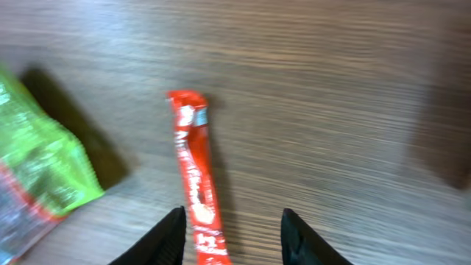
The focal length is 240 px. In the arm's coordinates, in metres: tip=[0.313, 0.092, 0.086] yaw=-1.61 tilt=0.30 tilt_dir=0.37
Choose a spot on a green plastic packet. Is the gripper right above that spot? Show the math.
Green plastic packet: pixel (49, 184)
Where the gripper would land: (248, 157)
Error right in the image: about -0.162 m
Error up in the image: about -0.024 m
Image right, in the arm's axes = (cos(yaw), sin(yaw)) = (cos(-1.61), sin(-1.61)) = (-0.039, -0.999)
Image up, in the arm's axes = (-sin(yaw), cos(yaw)) = (0.999, -0.039)
Move = error right * image right + error up * image up = -0.162 * (-0.039, -0.999) + (-0.024) * (0.999, -0.039) = (-0.018, 0.163) m
New position = tip + move = (0.313, 0.092) + (-0.018, 0.163) = (0.295, 0.255) m
Distance to move = sqrt((-0.018)^2 + 0.163^2) = 0.164 m
Lined up (within 0.02 m)? 0.164 >= 0.02, so no
